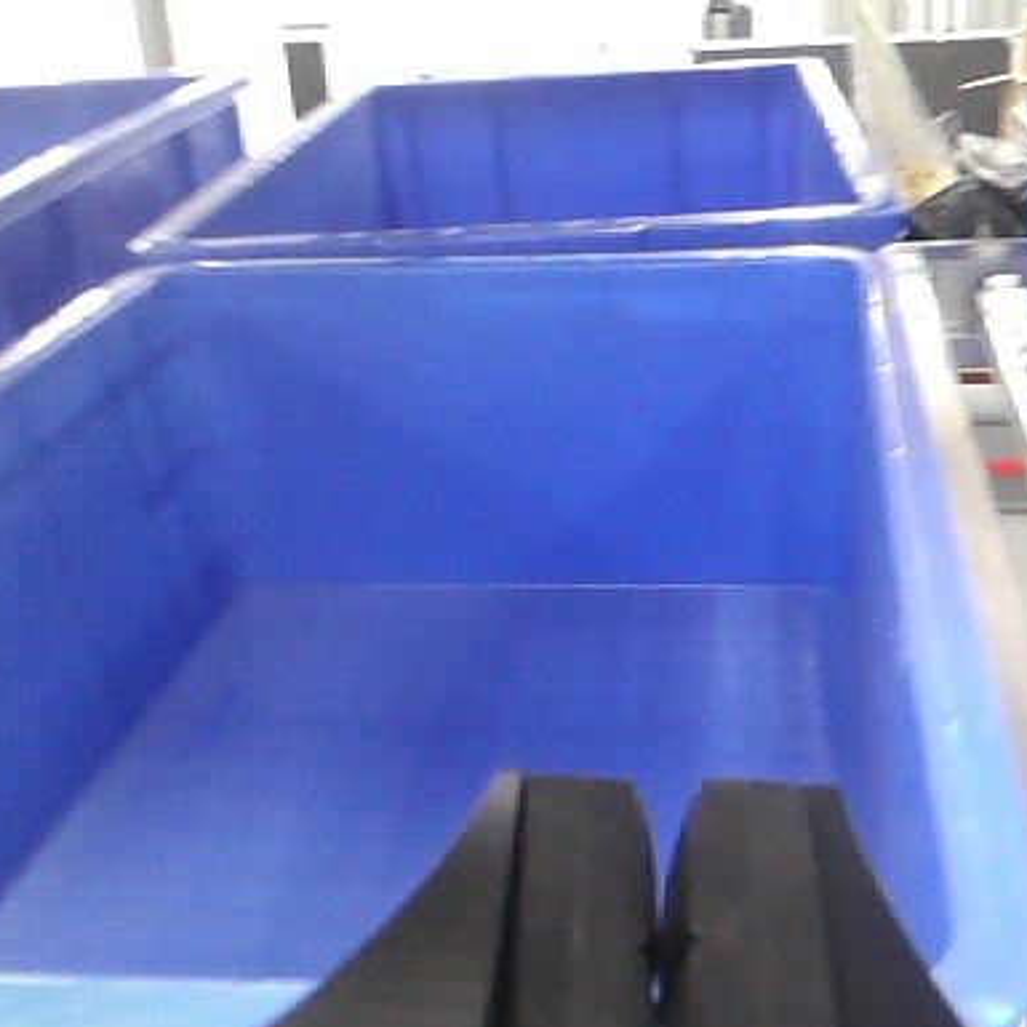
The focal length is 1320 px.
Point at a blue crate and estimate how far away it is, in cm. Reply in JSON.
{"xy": [697, 158], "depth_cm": 101.4}
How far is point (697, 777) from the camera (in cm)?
50.5
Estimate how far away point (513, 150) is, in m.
1.021
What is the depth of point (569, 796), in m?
0.117
